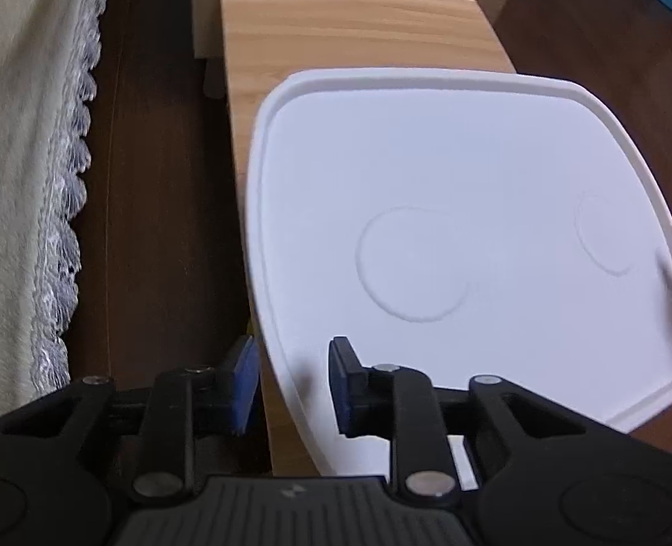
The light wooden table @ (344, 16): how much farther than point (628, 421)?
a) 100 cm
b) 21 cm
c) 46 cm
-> b
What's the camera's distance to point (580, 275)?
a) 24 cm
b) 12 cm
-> a
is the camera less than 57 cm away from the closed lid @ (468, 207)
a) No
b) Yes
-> b
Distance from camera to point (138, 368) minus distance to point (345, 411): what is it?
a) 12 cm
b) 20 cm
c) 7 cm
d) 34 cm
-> d
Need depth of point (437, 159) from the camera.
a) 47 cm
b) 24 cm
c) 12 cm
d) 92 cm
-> b
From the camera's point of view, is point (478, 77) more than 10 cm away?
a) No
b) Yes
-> b
